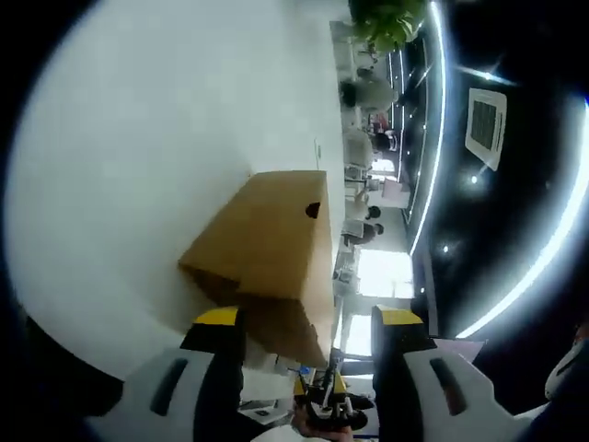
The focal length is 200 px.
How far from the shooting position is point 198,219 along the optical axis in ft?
0.500

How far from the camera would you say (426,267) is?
3947 millimetres

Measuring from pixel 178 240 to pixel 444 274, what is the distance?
446.5 centimetres

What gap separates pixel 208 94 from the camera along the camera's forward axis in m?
0.134

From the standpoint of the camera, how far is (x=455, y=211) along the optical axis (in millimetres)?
2925

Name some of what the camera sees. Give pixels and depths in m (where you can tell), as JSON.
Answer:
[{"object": "white table", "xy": [138, 185]}, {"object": "shoe box", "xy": [267, 249], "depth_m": 0.133}]

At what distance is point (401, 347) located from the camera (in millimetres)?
64

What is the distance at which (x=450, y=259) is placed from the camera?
304.8 centimetres

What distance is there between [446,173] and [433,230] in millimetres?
1427

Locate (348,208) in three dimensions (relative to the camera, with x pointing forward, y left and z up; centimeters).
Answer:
(320.0, -73.7, 25.7)

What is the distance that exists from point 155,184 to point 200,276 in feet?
0.261

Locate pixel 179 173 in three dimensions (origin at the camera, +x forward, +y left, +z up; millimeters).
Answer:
(126, 98, 39)

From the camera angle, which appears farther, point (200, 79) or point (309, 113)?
point (309, 113)

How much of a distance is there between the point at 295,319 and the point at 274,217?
0.081 meters

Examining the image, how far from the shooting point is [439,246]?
11.676ft

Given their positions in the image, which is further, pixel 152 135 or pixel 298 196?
pixel 298 196

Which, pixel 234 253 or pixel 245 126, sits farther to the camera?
pixel 245 126

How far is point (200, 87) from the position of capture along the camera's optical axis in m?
0.122
